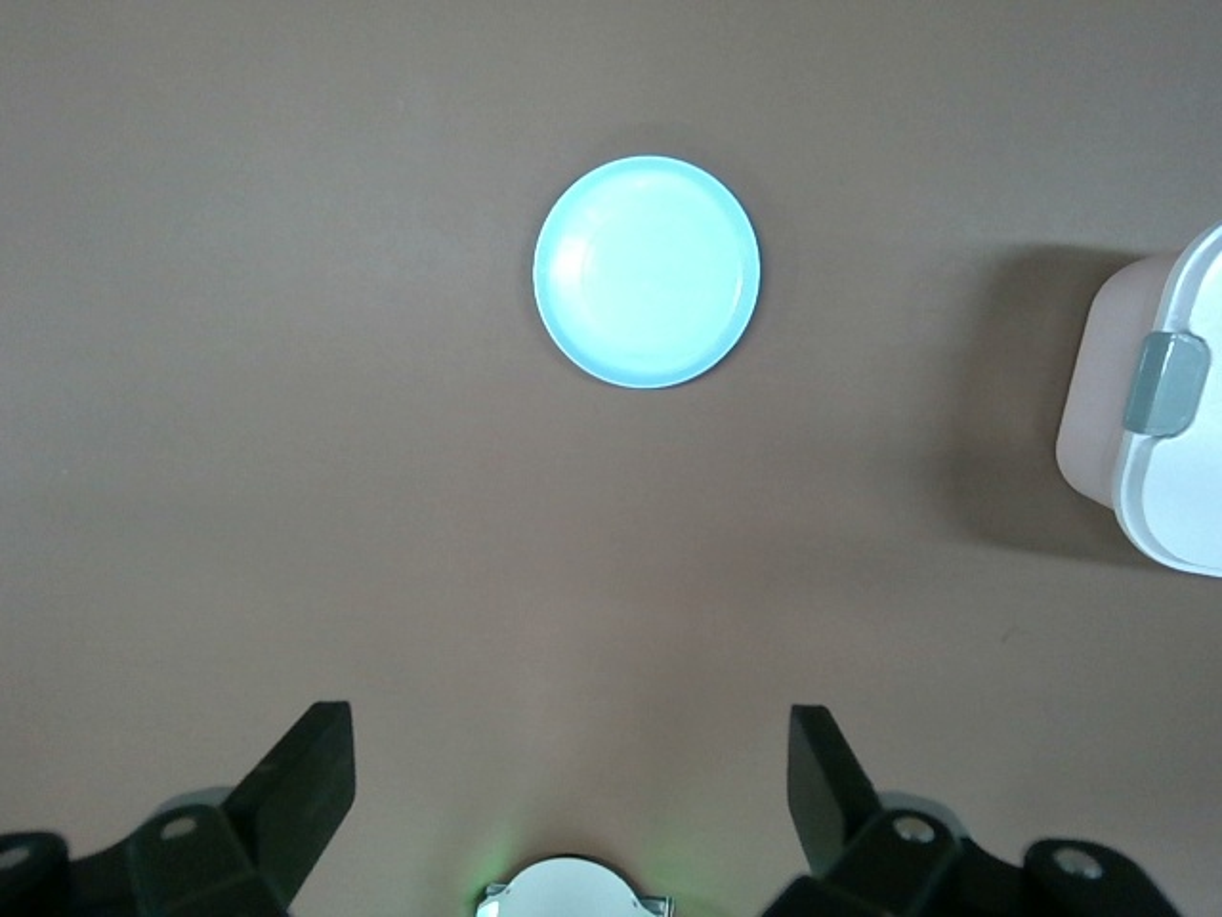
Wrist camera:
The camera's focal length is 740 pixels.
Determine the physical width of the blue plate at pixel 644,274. 186 mm.
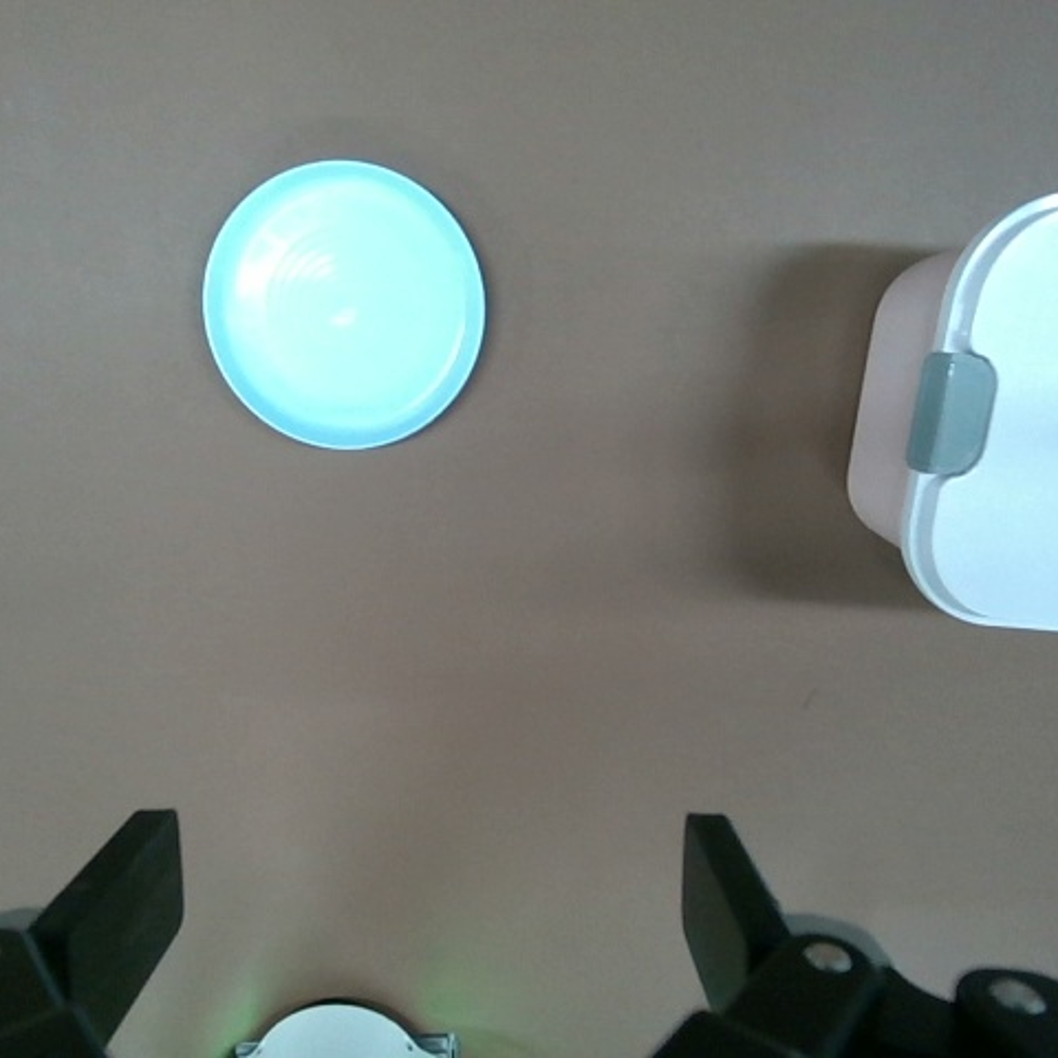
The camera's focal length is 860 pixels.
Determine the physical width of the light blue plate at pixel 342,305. 187 mm.
